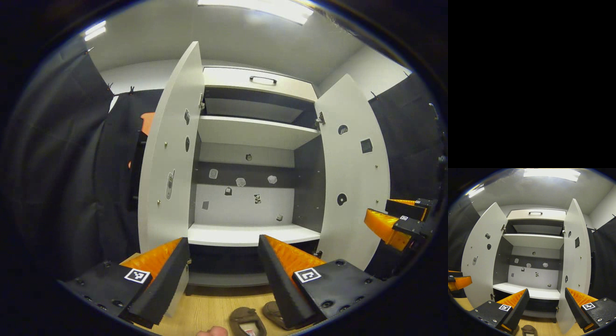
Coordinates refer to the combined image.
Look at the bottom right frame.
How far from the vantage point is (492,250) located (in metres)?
0.45

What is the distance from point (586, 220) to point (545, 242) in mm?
1783

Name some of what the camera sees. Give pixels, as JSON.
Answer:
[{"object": "shoe", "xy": [529, 330]}]

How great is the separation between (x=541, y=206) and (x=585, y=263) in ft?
6.70

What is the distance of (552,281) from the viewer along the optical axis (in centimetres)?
65.4

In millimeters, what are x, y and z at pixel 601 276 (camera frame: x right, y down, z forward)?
(812, 347, 545)

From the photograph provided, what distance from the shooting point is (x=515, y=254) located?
78.6 cm

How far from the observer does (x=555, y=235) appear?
0.74m

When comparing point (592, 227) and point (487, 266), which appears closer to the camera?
point (487, 266)

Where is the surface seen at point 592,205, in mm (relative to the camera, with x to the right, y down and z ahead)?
(1423, -1397, 1022)

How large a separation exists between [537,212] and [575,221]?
1.273ft

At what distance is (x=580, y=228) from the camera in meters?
0.20

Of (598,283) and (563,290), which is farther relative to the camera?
(598,283)

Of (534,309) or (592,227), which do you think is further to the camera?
(592,227)

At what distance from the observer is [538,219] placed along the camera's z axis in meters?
0.52

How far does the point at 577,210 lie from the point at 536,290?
65.9 centimetres

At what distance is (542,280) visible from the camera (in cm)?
67.0

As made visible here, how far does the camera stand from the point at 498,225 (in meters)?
0.45
